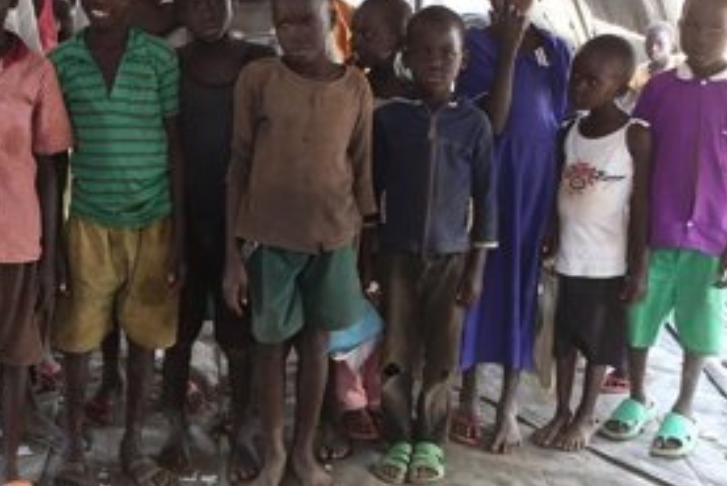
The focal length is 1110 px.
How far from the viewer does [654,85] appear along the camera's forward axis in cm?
325

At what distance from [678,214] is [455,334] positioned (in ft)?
2.34

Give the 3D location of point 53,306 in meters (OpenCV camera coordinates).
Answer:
(-0.78, 0.16, 2.75)

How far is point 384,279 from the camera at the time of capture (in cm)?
305

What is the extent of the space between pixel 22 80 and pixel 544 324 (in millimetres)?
1654

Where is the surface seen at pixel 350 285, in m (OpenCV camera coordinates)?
(-0.04, 0.10, 2.83)

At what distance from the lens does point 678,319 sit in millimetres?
3379

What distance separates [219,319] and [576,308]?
1.02 meters

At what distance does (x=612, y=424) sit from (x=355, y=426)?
76 centimetres

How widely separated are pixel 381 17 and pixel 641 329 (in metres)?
1.17

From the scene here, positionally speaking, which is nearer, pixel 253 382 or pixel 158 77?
pixel 158 77

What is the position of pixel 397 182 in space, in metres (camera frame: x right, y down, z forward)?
(0.08, -0.16, 2.90)

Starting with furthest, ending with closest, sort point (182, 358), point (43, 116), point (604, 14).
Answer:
point (604, 14), point (182, 358), point (43, 116)

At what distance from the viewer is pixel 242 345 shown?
302 centimetres

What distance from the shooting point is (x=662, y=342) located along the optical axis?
426 centimetres

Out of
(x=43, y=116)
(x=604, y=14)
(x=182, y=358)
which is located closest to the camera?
(x=43, y=116)

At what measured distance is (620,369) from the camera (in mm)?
3626

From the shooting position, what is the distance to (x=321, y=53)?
104 inches

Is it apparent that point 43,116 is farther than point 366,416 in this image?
No

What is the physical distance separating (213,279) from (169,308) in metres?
0.16

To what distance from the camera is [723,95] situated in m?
3.16

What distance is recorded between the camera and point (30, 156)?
8.33ft
